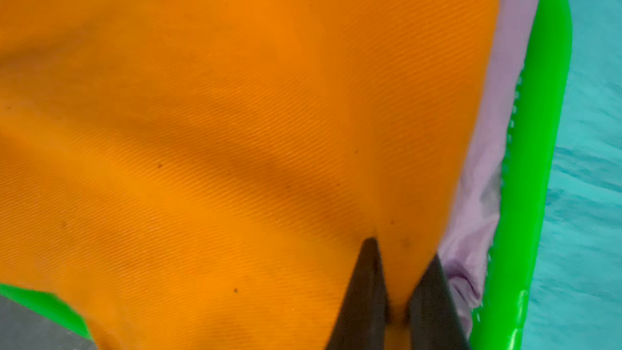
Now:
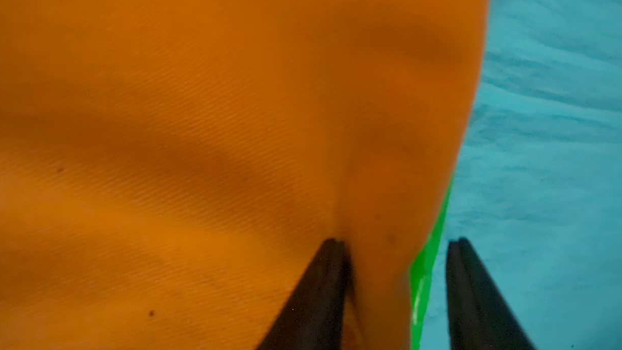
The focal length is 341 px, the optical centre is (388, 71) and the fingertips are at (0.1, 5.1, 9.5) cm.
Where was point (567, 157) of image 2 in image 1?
out of view
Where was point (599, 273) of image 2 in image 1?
out of view
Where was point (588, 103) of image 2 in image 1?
out of view
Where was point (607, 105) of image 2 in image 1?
out of view
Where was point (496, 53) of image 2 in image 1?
[568, 149]
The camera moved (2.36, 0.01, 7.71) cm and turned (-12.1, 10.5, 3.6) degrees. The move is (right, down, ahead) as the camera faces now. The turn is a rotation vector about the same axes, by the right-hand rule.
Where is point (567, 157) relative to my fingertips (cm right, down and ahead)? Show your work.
Same point in image 1: out of view, so can't triangulate
Estimated depth ≈ 19.5 cm
Right of the camera ≈ 10.3 cm
Down from the camera ≈ 4.6 cm
From the fingertips = (right, down, depth) - fingertips = (10.3, 4.6, 19.5) - (0.1, 5.1, 9.5) = (10.2, -0.5, 10.0) cm
Between the fingers? no
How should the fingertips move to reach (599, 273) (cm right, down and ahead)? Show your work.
Same point in image 1: out of view, so can't triangulate
Estimated depth ≈ 22.2 cm
Right of the camera ≈ 13.8 cm
Down from the camera ≈ 12.3 cm
From the fingertips = (right, down, depth) - fingertips = (13.8, 12.3, 22.2) - (0.1, 5.1, 9.5) = (13.7, 7.2, 12.7) cm
Between the fingers? no
